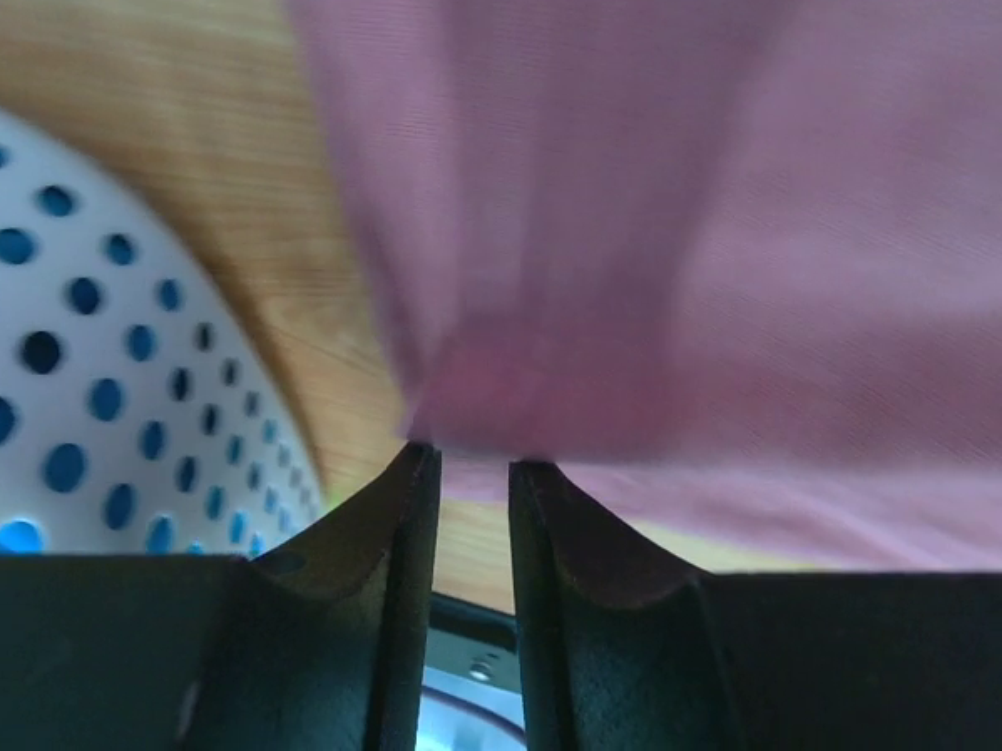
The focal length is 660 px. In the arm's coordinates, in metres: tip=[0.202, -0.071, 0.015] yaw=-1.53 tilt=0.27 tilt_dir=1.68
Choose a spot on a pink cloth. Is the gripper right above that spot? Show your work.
Pink cloth: pixel (673, 194)
Where the gripper would land: (479, 425)
Offset right in the image: about 0.029 m
Offset up in the image: about 0.069 m
Image right, in the arm's axes = (cos(yaw), sin(yaw)) = (cos(-1.53), sin(-1.53)) = (0.041, -0.999)
Image up, in the arm's axes = (-sin(yaw), cos(yaw)) = (0.999, 0.041)
Move = offset right * image right + offset up * image up = 0.029 * (0.041, -0.999) + 0.069 * (0.999, 0.041) = (0.070, -0.026) m
Target = tip + move = (0.202, -0.071) + (0.070, -0.026) = (0.272, -0.097) m
Distance to move = sqrt(0.070^2 + (-0.026)^2) = 0.075 m
Lined up (within 0.02 m)? 0.075 >= 0.02, so no
